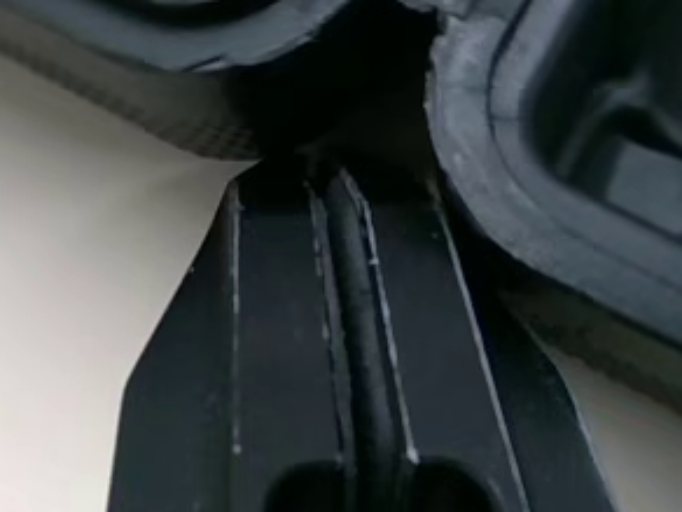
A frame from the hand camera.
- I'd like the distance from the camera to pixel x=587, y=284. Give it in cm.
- From the lens, pixel x=587, y=284 is about 6.5 cm away.
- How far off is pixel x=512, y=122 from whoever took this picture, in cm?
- From the lens, pixel x=512, y=122 is about 6.8 cm away.
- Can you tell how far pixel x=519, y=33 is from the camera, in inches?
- Relative to the camera, pixel x=519, y=33 sits at a depth of 2.8 in.
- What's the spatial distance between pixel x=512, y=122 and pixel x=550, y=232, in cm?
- The Euclidean distance from pixel x=512, y=122 to pixel x=550, y=232 measures 0.9 cm.
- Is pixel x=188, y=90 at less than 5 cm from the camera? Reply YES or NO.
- NO.
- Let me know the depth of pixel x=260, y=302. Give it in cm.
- Pixel x=260, y=302 has a depth from the camera of 6.5 cm.
